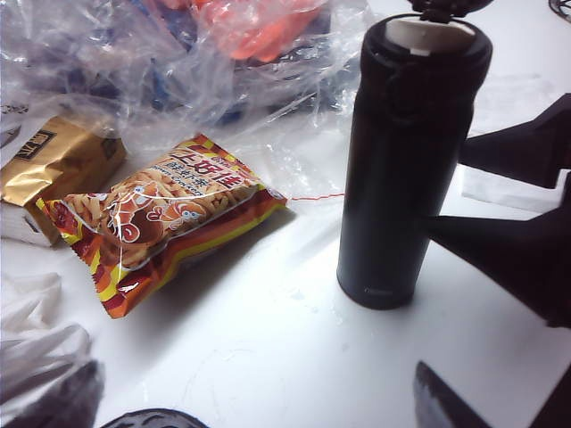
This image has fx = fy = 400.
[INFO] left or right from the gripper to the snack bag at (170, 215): left
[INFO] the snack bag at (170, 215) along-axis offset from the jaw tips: 0.204 meters
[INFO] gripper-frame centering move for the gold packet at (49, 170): left by 0.207 meters / down by 0.060 meters
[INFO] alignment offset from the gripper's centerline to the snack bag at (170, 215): left by 0.086 meters / down by 0.070 meters
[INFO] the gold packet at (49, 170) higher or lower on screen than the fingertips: higher
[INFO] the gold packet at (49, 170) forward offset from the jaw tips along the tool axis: 0.265 meters
